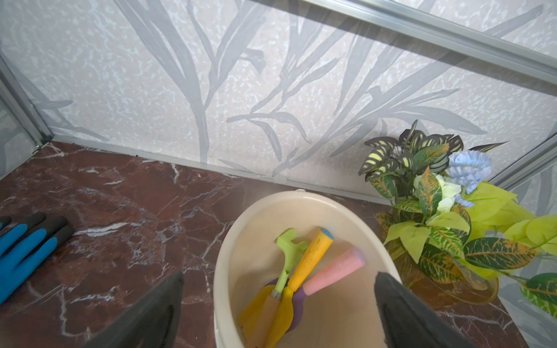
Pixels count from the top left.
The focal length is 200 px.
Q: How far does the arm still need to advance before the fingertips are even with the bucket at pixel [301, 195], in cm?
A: Looks like 18.4 cm.
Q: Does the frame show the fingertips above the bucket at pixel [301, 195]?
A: No.
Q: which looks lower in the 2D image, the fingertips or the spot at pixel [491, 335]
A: The spot at pixel [491, 335] is lower in the 2D image.
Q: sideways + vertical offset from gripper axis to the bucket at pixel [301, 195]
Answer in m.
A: Go 0.036 m to the right and 0.072 m down.
